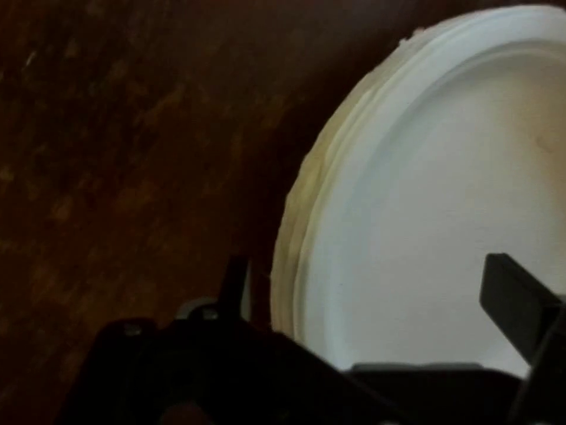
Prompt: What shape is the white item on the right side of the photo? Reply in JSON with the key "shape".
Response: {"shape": "round"}

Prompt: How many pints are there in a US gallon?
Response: There are 8 US pints in a US gallon.

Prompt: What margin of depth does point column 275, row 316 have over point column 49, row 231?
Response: 3.2 centimetres

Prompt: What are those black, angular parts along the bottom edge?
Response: They are parts of the gripper that the camera is mounted on.

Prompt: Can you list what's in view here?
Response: I can see a stack of pale plates on a dark brown surface, along with the black parts of a gripper.

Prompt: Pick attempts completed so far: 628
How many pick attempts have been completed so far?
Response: So far, 628 pick attempts have been completed.

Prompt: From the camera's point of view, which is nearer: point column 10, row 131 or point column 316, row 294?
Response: point column 10, row 131

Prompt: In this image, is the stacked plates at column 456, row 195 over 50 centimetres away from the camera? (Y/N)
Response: N

